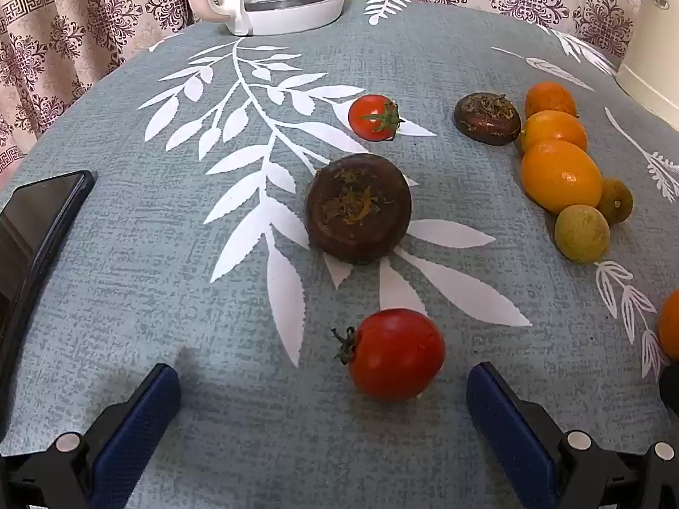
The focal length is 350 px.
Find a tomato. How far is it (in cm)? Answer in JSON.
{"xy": [396, 355], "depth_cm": 9.2}
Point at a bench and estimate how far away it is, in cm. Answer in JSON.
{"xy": [221, 455], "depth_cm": 9.5}
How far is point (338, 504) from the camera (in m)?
0.09
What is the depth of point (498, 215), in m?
0.15
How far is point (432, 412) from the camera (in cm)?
10.2
